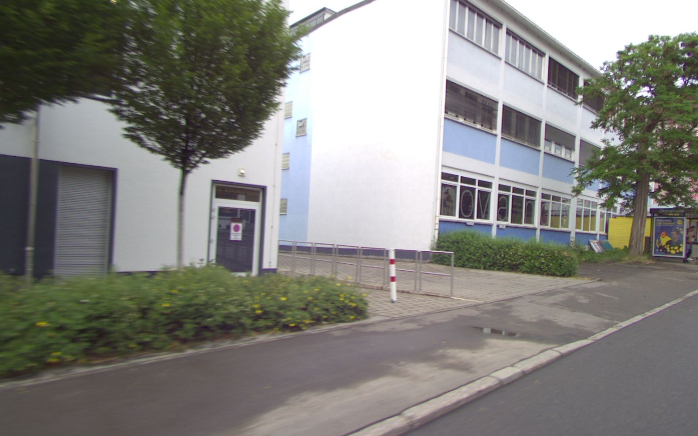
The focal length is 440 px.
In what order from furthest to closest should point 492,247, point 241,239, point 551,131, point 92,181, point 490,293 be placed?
point 551,131
point 492,247
point 241,239
point 92,181
point 490,293

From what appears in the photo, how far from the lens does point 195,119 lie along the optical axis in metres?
7.76

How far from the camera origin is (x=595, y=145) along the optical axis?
2625 centimetres

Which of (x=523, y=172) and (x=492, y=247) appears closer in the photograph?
(x=492, y=247)

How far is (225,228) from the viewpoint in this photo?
12.7m

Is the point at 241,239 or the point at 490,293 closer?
the point at 490,293

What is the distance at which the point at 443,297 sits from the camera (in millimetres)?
8848

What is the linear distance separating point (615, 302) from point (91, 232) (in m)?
11.6

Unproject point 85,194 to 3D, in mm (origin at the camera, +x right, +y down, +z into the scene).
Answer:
(-6077, -520, 10480)

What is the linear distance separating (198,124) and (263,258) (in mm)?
5515

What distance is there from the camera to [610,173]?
771 inches

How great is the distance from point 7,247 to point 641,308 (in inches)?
500

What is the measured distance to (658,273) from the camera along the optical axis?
14.0m

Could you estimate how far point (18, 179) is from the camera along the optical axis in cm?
950

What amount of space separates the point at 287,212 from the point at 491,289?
15.9 m

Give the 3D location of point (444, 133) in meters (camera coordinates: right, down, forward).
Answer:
(3.66, -3.08, 16.85)

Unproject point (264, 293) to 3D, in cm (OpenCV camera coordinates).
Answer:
(-116, 101, 619)

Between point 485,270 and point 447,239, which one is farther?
point 447,239

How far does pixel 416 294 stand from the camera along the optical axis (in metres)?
9.27

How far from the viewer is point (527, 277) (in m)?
12.1

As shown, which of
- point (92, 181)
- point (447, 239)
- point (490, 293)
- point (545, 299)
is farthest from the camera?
point (447, 239)

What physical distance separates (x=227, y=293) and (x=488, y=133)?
1586 cm

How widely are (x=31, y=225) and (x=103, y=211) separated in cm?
151
